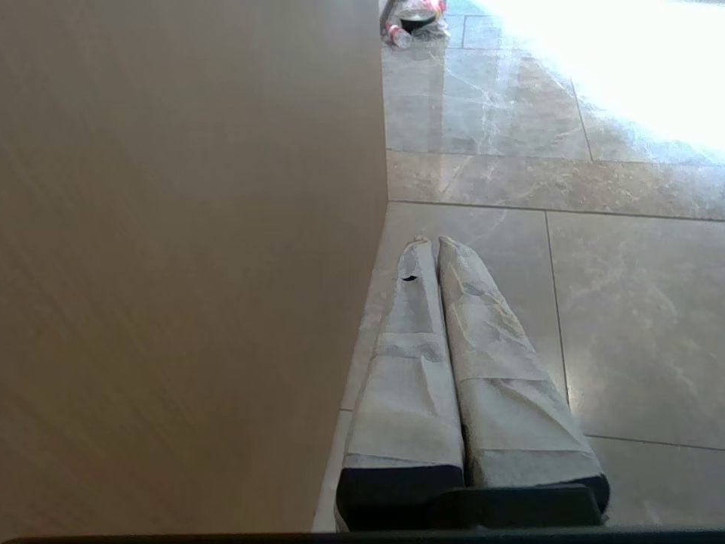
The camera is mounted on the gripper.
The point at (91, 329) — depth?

9.9 inches

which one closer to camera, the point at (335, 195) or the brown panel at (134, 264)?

the brown panel at (134, 264)

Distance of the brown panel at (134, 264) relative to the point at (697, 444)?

35.1 inches

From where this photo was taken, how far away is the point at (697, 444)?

30.6 inches

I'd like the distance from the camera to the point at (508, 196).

50.8 inches

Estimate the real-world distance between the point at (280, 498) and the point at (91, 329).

15.5 inches

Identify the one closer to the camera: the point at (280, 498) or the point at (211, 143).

the point at (211, 143)

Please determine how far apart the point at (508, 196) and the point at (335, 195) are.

27.8 inches

